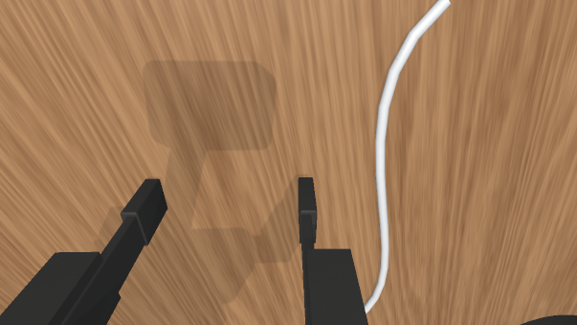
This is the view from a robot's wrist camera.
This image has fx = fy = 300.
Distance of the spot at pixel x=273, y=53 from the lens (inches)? 4.5 in
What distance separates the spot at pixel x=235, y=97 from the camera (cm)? 12.3 cm
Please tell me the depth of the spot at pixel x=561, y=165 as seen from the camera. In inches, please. 5.8 in
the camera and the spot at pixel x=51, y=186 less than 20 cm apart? yes
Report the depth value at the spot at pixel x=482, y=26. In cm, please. 11.3 cm
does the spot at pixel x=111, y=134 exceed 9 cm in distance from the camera yes
